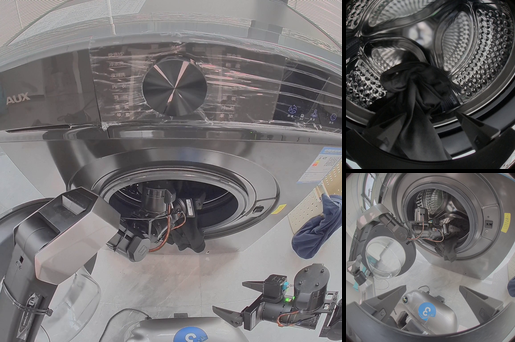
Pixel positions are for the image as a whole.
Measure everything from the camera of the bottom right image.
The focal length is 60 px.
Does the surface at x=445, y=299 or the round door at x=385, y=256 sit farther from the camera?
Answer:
surface at x=445, y=299
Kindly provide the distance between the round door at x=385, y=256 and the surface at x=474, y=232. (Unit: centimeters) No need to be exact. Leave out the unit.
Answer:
49
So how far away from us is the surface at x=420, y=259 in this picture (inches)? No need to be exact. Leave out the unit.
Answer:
33
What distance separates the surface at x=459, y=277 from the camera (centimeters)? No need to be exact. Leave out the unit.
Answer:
47
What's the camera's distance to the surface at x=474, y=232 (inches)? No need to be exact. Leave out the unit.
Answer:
5
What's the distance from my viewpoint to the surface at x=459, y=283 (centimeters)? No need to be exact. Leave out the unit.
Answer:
44
